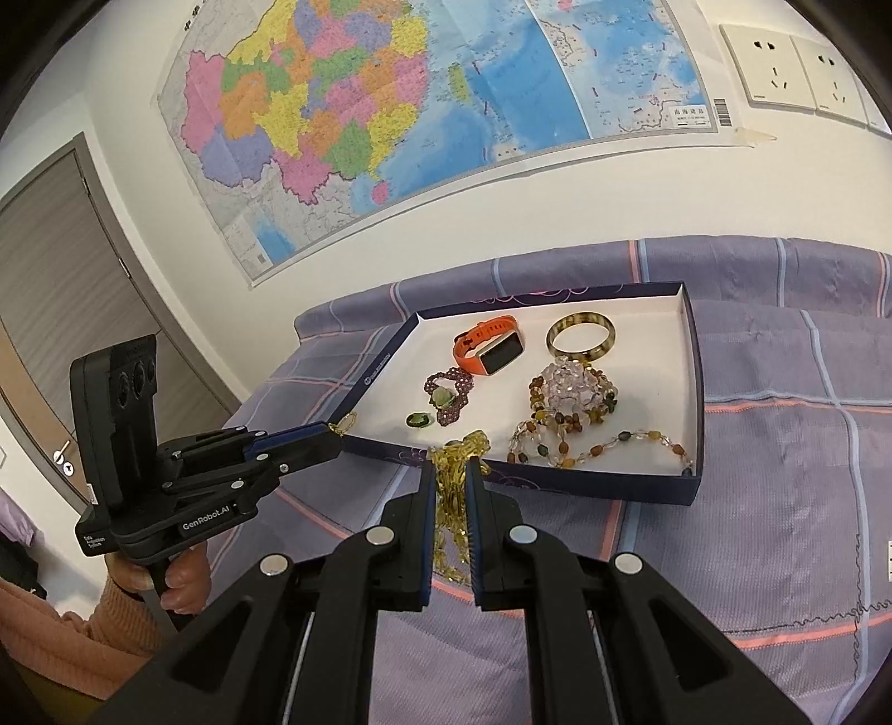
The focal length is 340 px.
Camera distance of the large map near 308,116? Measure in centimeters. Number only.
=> 33.9
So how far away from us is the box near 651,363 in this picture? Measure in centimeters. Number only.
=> 22.6
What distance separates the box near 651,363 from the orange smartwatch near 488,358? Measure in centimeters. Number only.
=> 13.7
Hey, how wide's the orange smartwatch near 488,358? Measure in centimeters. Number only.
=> 6.2
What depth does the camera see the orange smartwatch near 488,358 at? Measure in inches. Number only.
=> 11.5
